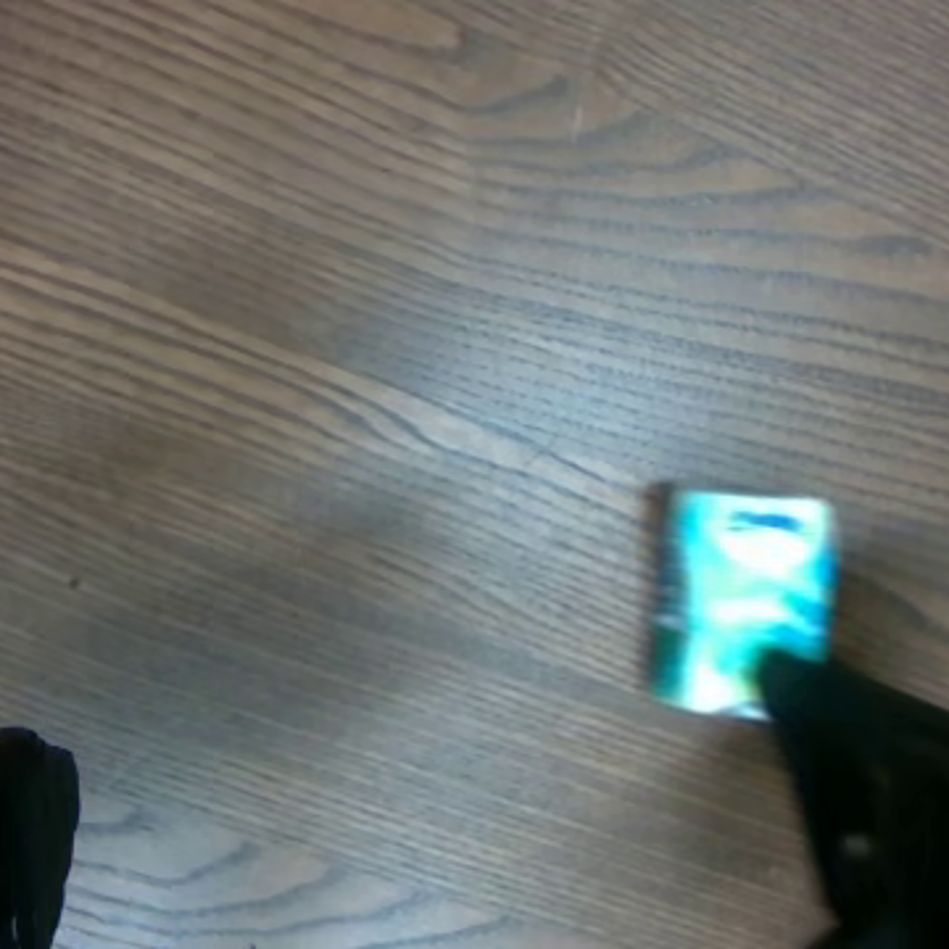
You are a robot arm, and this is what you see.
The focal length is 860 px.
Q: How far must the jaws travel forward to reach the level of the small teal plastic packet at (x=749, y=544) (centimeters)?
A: Approximately 18.0 centimetres.
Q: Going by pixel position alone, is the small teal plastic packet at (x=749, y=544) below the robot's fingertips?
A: No.
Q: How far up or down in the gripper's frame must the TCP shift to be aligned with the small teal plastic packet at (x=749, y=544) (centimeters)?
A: Down: 7.6 centimetres.
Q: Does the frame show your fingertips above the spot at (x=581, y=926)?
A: Yes.
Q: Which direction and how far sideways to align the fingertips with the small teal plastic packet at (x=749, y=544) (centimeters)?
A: Right: 9.5 centimetres.
